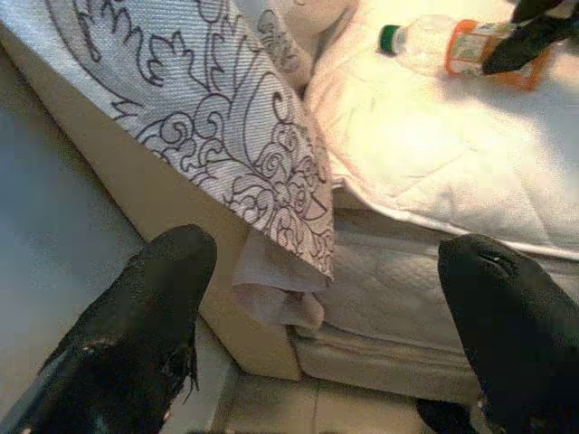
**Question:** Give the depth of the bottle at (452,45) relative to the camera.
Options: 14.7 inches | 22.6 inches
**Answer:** 14.7 inches

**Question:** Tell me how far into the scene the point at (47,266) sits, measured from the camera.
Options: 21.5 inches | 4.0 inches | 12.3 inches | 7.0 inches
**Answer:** 12.3 inches

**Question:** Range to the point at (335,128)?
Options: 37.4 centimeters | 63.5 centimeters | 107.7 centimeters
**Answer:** 37.4 centimeters

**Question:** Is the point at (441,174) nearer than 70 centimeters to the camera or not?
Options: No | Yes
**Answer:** Yes

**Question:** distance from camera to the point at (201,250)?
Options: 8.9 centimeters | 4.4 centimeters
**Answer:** 8.9 centimeters

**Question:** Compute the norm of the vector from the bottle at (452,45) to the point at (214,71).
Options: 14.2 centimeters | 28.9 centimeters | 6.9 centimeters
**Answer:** 28.9 centimeters

